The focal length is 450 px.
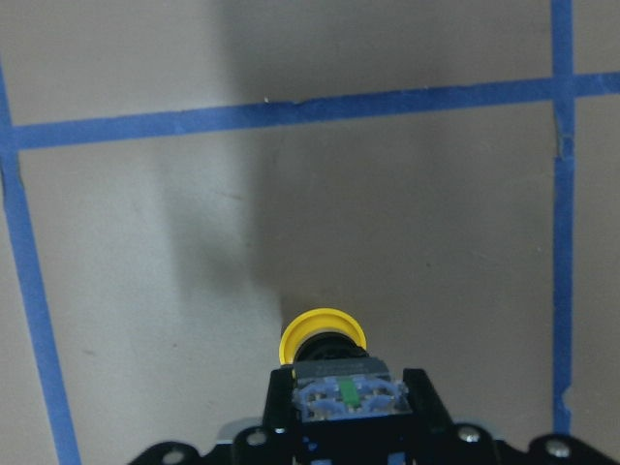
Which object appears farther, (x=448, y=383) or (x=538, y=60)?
(x=448, y=383)

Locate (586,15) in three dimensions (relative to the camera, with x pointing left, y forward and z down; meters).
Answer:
(-0.122, 0.199, -0.097)

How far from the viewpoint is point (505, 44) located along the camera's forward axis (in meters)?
0.20

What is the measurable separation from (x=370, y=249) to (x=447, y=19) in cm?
10.5

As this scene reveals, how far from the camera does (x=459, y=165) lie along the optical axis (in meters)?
0.20

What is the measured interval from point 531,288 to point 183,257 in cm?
16.6

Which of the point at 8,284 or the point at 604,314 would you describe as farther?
the point at 604,314

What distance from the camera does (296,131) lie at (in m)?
0.20

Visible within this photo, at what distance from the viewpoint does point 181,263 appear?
20.1cm

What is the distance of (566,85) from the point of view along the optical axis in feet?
0.67

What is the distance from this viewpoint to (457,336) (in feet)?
0.72

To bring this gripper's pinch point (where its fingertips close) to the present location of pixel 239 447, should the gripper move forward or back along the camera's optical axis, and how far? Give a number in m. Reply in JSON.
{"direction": "back", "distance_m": 0.052}

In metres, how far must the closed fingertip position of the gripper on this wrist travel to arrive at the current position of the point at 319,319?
0.05

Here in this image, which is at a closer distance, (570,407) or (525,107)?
(525,107)

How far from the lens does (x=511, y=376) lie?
22.6 cm

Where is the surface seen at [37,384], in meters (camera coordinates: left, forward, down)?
(0.125, 0.204, 0.068)

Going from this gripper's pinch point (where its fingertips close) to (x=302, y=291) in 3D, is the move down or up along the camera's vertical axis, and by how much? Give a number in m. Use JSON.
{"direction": "up", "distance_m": 0.031}

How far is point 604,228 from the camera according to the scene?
217mm

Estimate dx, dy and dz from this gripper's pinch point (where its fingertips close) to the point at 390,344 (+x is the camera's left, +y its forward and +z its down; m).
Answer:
(-0.025, 0.056, -0.004)

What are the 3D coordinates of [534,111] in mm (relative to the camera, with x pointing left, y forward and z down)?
(-101, 204, -56)

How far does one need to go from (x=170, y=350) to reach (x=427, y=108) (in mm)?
160

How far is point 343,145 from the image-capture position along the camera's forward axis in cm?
19.8

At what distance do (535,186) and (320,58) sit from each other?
0.378 feet

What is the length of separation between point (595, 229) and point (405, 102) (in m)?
0.11

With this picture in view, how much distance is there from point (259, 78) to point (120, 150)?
0.07 m
